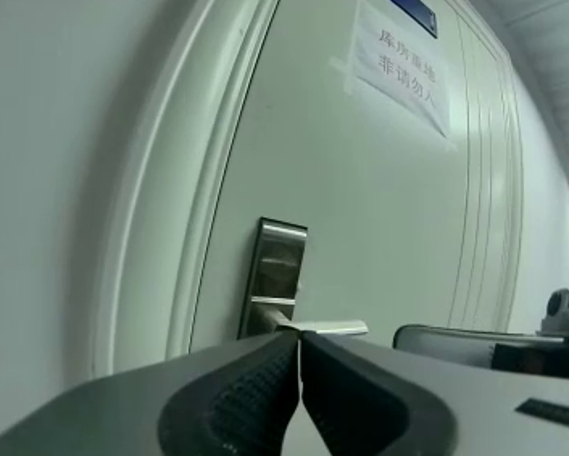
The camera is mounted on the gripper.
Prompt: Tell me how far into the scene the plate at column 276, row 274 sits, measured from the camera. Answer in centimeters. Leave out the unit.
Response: 31.2

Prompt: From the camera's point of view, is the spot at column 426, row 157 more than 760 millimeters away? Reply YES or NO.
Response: NO

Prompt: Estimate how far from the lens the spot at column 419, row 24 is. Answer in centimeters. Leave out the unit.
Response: 45.3

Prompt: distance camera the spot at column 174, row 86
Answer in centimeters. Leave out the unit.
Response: 23.7

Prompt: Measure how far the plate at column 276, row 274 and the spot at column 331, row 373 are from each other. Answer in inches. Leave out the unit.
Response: 9.0

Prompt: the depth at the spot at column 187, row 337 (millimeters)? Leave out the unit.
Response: 275

